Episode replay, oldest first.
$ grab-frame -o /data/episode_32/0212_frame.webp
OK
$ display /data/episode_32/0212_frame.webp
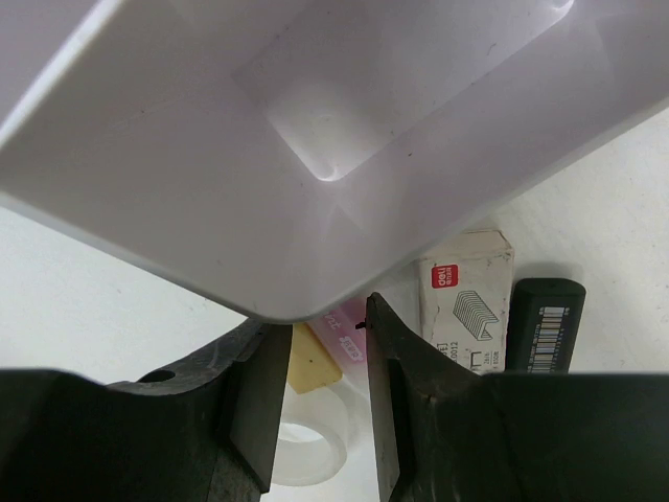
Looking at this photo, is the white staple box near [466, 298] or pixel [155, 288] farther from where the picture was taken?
pixel [155, 288]
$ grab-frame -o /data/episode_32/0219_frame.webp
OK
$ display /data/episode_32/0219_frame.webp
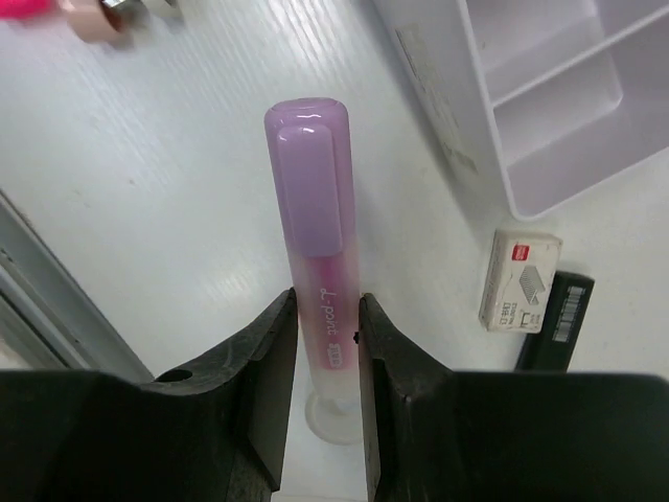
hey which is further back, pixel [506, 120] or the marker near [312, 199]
pixel [506, 120]
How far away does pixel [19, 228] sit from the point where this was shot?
~21.7 centimeters
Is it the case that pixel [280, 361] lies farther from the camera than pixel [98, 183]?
no
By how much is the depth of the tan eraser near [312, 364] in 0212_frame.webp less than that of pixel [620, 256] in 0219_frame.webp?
6.6 centimeters
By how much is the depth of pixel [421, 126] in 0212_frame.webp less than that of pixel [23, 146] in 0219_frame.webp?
8.4 centimeters
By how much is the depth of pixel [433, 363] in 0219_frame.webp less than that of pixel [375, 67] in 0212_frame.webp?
3.3 centimeters
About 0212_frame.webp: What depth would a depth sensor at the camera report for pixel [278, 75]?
~11.9 centimeters
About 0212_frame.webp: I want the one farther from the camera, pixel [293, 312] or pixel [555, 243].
pixel [555, 243]
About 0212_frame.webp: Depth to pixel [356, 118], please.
~12.4 centimeters
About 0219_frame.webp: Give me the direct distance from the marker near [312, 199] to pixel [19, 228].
~19.4 centimeters
